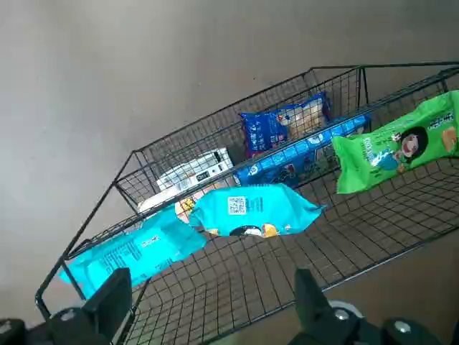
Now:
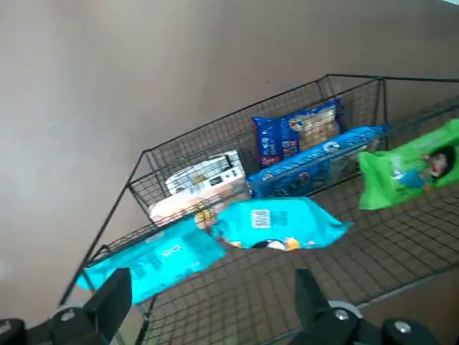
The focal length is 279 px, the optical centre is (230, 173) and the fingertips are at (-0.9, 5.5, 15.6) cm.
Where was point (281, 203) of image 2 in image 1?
[257, 189]
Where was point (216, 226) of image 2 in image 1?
[193, 214]
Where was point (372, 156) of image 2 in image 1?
[345, 139]
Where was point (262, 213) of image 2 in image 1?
[238, 200]
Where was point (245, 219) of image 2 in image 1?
[221, 206]
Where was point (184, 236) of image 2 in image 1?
[164, 226]
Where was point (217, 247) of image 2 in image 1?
[198, 237]
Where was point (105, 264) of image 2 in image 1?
[86, 257]
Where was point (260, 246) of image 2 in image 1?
[238, 233]
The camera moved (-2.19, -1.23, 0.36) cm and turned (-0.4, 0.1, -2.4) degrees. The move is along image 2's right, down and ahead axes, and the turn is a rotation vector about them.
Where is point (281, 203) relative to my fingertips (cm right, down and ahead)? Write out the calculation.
Match in image 1: (257, 189)
Lens distortion: small
Without the rotation = (257, 189) rotated by (0.4, -0.1, 2.4) degrees = (256, 188)
Parallax in x = 256 − 281 = -25 px
Pixels from centre = 256 − 230 = 26 px
Depth = (focal length × move right − pixels from centre × move ahead) / parallax = (279 × (-2.19) − 26 × 0.36) / (-25) = (-611.01 − 9.36) / (-25) = -620.37 / (-25) = 24.8 cm
Right of the camera = (x − centre x) × depth / focal length = (281 − 230) × 24.8 / 279 = 4.5 cm
Down from the camera = (y − centre y) × depth / focal length = (203 − 173) × 24.8 / 279 = 2.7 cm
From the fingertips = (right, down, depth) − fingertips = (4.5, 2.7, 24.8) − (-0.9, 5.5, 15.6) = (5.4, -2.8, 9.2) cm
Between the fingers? no
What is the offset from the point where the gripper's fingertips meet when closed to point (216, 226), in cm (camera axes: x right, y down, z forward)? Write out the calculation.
Match in image 1: (193, 214)
Lens distortion: small
Without the rotation = (193, 214) rotated by (0.4, -0.1, 2.4) degrees = (191, 210)
Parallax in x = 191 − 216 = -25 px
Pixels from centre = 191 − 230 = -39 px
Depth = (focal length × move right − pixels from centre × move ahead) / parallax = (279 × (-2.19) − (-39) × 0.36) / (-25) = (-611.01 − (-14.04)) / (-25) = -596.97 / (-25) = 23.9 cm
Right of the camera = (x − centre x) × depth / focal length = (216 − 230) × 23.9 / 279 = -1.2 cm
Down from the camera = (y − centre y) × depth / focal length = (226 − 173) × 23.9 / 279 = 4.5 cm
From the fingertips = (right, down, depth) − fingertips = (-1.2, 4.5, 23.9) − (-0.9, 5.5, 15.6) = (-0.3, -1.0, 8.3) cm
Between the fingers? no
